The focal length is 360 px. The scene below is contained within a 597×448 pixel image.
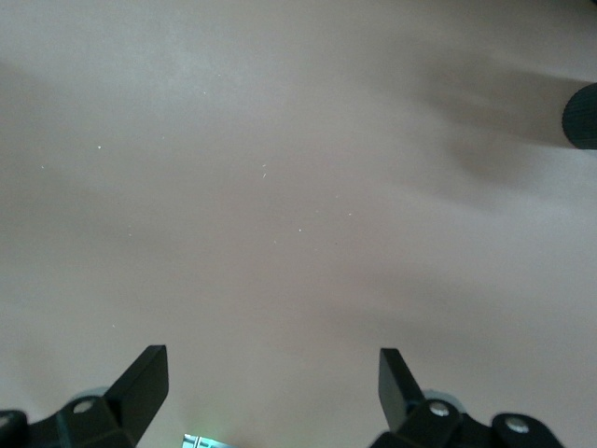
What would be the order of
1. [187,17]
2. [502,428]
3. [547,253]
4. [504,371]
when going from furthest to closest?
[504,371], [547,253], [187,17], [502,428]

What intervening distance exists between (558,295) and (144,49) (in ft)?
2.512

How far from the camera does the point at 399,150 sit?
554 millimetres

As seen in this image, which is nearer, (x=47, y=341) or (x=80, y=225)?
(x=80, y=225)

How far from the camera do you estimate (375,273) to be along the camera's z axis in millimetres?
595

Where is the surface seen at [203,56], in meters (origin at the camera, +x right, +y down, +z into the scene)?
(-0.145, -0.253, 0.538)

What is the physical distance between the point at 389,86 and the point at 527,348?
0.496 meters

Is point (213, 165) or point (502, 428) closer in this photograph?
point (502, 428)

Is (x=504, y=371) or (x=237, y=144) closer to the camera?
(x=237, y=144)

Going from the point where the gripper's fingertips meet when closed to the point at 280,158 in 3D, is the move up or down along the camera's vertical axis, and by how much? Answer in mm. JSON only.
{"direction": "up", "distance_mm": 165}

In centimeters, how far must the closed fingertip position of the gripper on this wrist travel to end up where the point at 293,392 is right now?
54.0

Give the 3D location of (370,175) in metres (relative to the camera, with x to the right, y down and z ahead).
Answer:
(0.109, -0.079, 0.564)

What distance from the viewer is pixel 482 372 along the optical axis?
624mm

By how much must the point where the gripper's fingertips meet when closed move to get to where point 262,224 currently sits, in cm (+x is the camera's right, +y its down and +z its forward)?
(-5.1, -6.1, 42.3)

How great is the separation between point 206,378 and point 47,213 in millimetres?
394

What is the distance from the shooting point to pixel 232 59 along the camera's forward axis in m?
0.537

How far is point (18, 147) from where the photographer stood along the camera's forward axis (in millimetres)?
576

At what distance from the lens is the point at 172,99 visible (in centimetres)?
55.2

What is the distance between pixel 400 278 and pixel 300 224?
0.188 meters

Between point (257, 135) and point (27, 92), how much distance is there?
367mm

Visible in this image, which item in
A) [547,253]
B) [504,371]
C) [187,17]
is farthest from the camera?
[504,371]

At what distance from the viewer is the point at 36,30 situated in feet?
1.769

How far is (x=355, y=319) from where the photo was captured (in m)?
0.613

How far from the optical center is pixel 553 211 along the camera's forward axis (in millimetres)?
564

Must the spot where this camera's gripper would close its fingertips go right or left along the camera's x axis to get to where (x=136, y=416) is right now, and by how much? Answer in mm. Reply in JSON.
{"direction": "left", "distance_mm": 46}

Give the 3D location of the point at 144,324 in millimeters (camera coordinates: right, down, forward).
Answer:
(-276, 174, 632)

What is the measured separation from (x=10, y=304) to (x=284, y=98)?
0.600 metres
